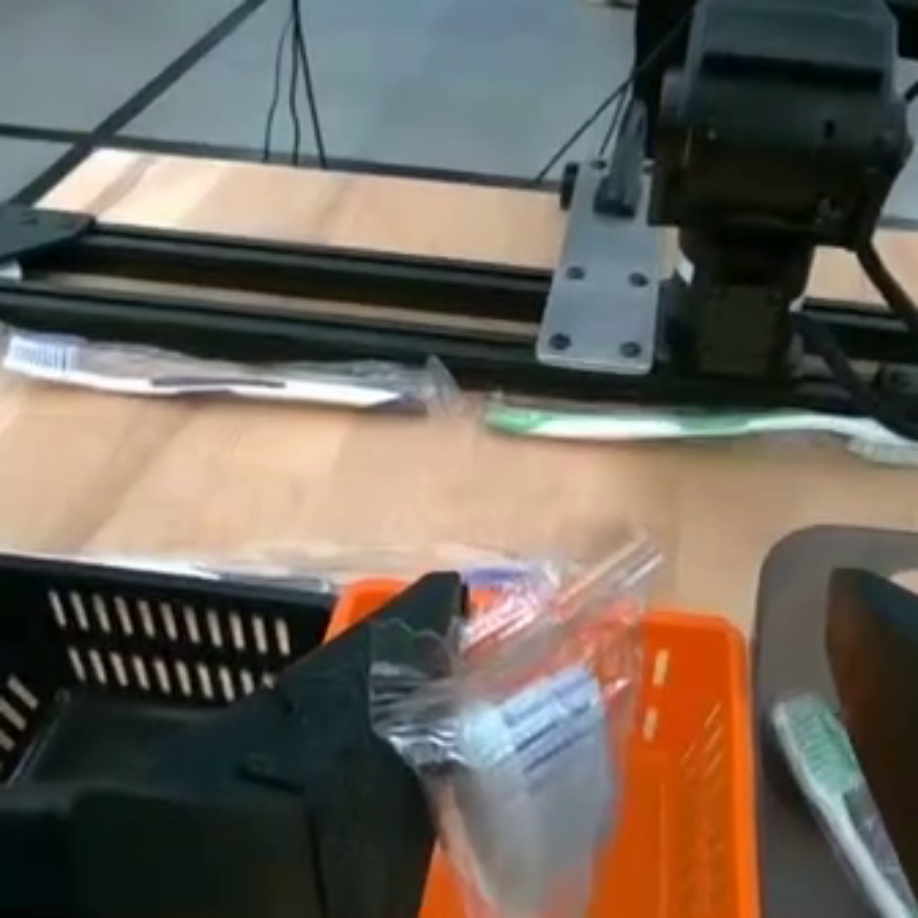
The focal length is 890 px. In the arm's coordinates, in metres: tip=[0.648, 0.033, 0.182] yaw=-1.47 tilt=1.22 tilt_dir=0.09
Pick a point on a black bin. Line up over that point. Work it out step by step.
Black bin: at (88, 665)
Going straight down, the gripper lands: below the image
Gap right in the image: about -0.151 m
Gap up in the image: about 0.092 m
Image right, in the arm's axes = (cos(yaw), sin(yaw)) = (cos(-1.47), sin(-1.47)) = (0.101, -0.995)
Image up, in the arm's axes = (-sin(yaw), cos(yaw)) = (0.995, 0.101)
Move = gap right * image right + gap up * image up = -0.151 * (0.101, -0.995) + 0.092 * (0.995, 0.101) = (0.076, 0.160) m
New position = tip + move = (0.648, 0.033) + (0.076, 0.160) = (0.724, 0.193) m
Distance to move = sqrt(0.076^2 + 0.160^2) = 0.177 m
Lined up to begin with (within 0.02 m)? 0.177 >= 0.02, so no
